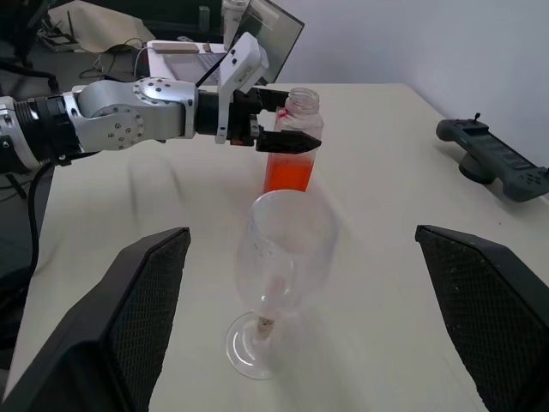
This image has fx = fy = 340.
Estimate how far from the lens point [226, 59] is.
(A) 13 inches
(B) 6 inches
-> (A)
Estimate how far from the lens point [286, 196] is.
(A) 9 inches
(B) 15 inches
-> (A)
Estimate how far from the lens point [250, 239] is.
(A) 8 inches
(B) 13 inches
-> (A)
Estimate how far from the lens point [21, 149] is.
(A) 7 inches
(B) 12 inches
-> (B)
